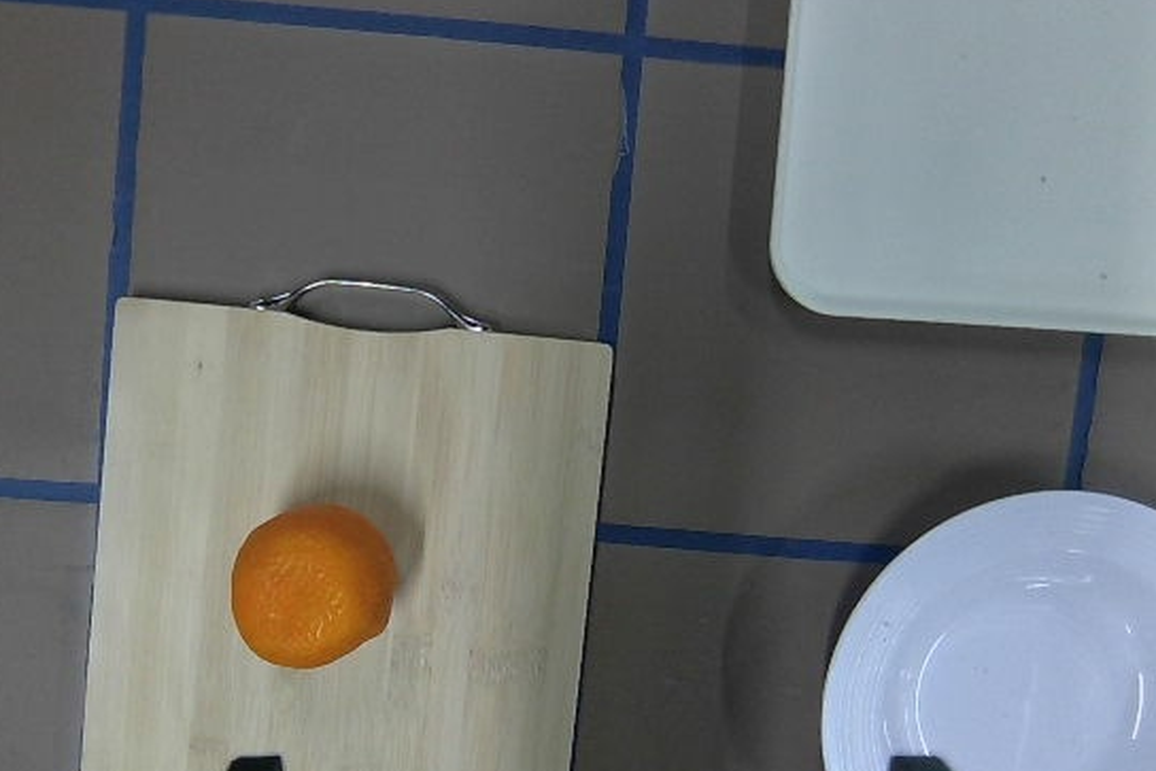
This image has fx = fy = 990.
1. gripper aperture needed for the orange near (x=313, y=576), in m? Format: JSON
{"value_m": 0.074}
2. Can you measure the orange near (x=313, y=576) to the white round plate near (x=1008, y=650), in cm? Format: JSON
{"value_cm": 34.4}
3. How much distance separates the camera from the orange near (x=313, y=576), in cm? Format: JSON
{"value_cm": 41.7}
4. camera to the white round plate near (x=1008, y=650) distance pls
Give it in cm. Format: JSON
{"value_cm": 49.2}
